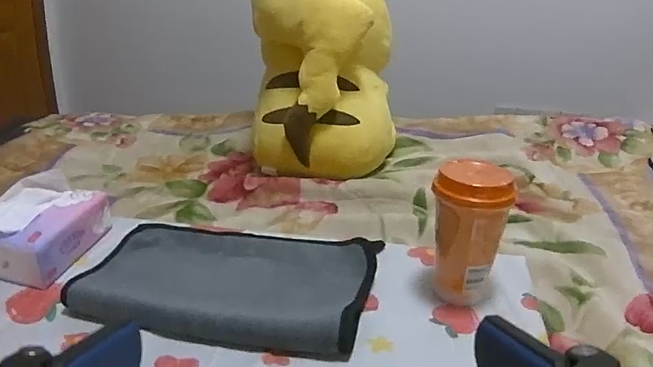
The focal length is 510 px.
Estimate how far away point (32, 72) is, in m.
1.860
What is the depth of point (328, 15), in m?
0.729
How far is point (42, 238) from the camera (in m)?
0.523
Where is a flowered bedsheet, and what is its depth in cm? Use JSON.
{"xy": [625, 273], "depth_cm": 55.9}
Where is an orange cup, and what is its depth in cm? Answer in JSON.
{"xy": [477, 193], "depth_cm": 44.7}
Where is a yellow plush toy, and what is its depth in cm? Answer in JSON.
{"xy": [317, 14], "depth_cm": 73.0}
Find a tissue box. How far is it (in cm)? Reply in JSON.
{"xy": [32, 258], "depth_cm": 50.8}
